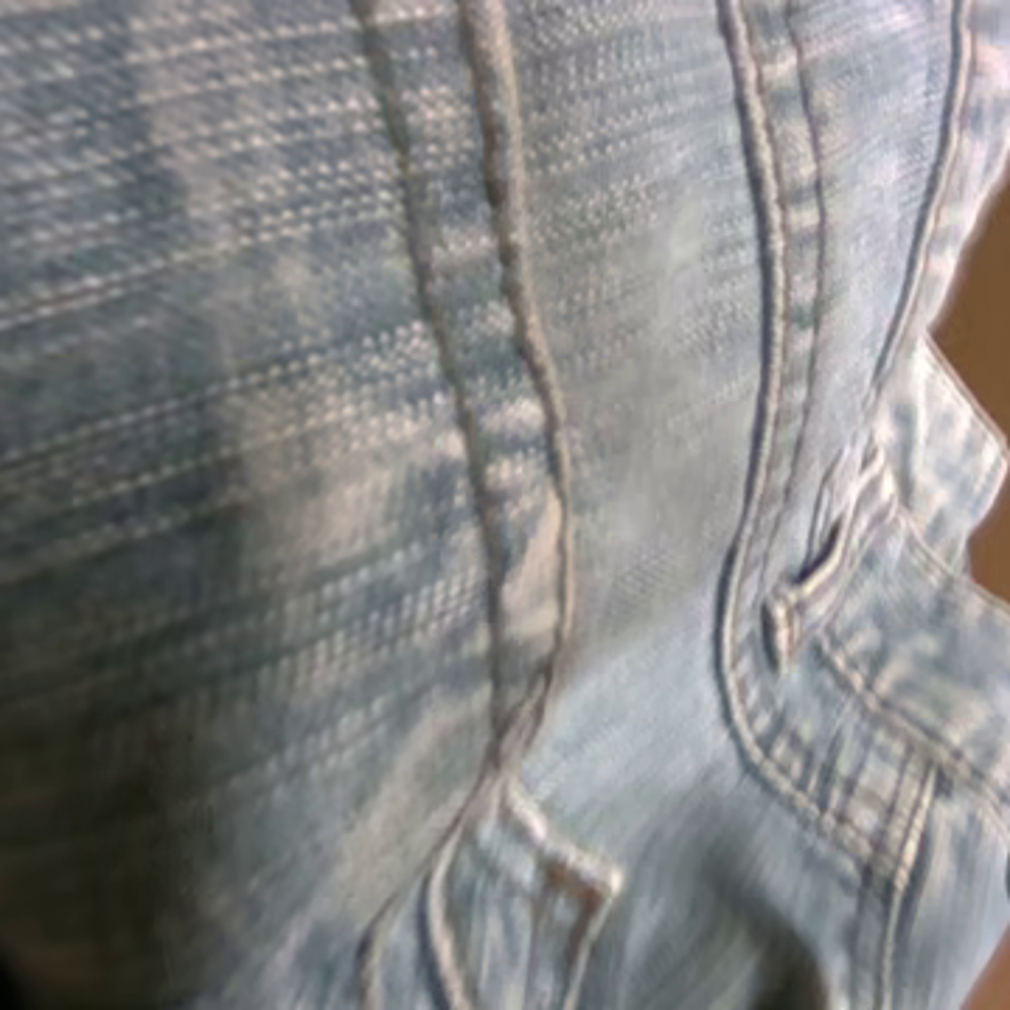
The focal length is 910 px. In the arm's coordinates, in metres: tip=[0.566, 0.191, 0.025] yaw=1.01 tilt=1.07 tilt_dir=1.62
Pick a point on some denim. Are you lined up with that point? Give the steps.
Denim: at (360, 447)
Spot straight below the gripper: (562, 821)
Offset right in the picture ≈ -0.041 m
Offset up in the picture ≈ 0.035 m
Picture right, in the arm's axes = (cos(yaw), sin(yaw)) = (cos(1.01), sin(1.01)) = (0.532, 0.847)
Picture up, in the arm's axes = (-sin(yaw), cos(yaw)) = (-0.847, 0.532)
Move = offset right * picture right + offset up * picture up = -0.041 * (0.532, 0.847) + 0.035 * (-0.847, 0.532) = (-0.051, -0.016) m
Goal = tip + move = (0.566, 0.191) + (-0.051, -0.016) = (0.515, 0.175) m
Length of the move = sqrt((-0.051)^2 + (-0.016)^2) = 0.053 m
Lined up (within 0.02 m)? 0.053 >= 0.02, so no
